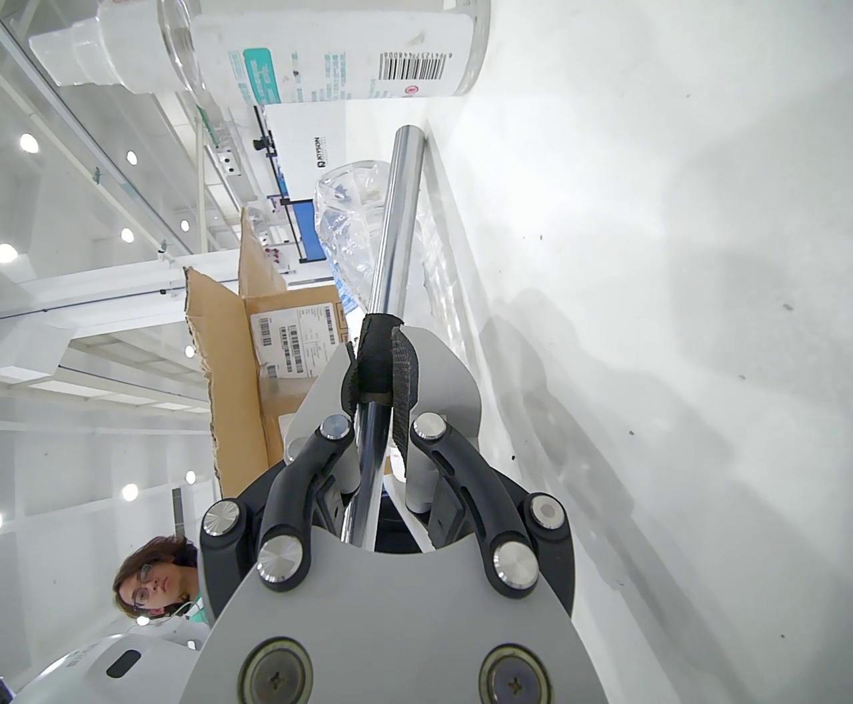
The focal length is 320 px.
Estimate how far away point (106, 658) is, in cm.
45.8
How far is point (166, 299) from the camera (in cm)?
371.6
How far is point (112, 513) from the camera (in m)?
4.13
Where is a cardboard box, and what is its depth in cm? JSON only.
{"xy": [253, 397], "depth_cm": 35.7}
